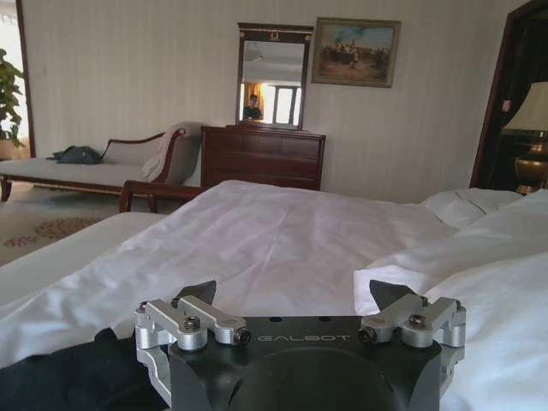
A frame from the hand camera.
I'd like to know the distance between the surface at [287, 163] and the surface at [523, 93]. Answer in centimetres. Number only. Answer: 215.5
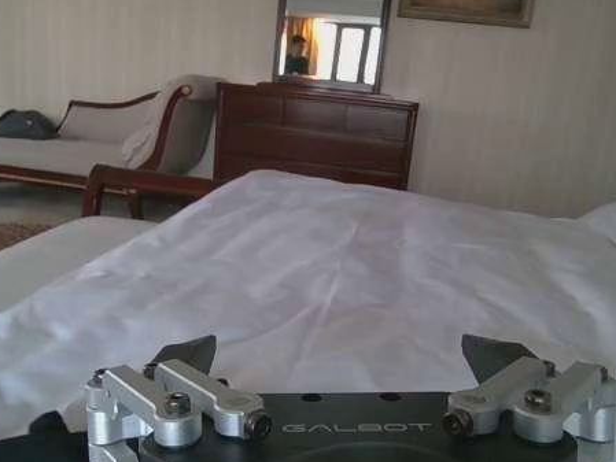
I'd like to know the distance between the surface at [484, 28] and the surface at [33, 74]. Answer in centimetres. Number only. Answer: 298.7
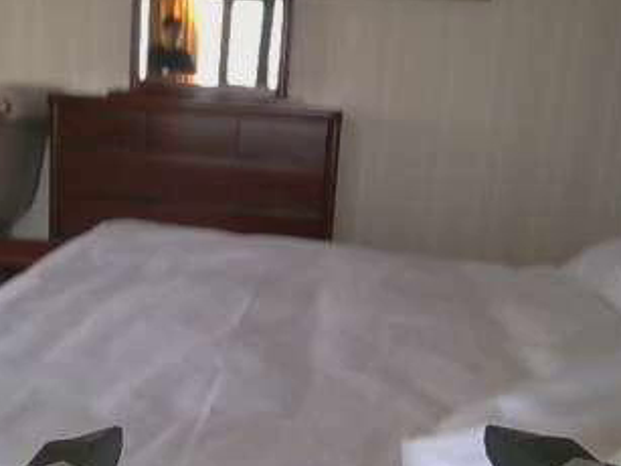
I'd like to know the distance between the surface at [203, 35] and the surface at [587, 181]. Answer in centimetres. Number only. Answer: 178.6
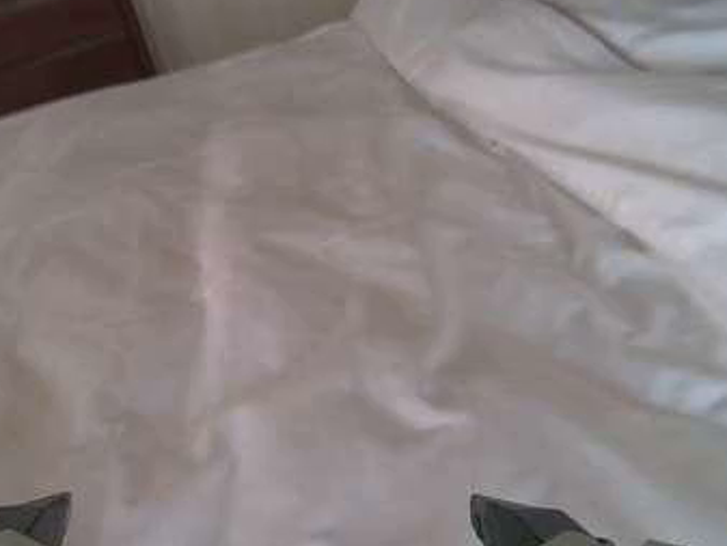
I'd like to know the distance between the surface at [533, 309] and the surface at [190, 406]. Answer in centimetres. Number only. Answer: 22.1
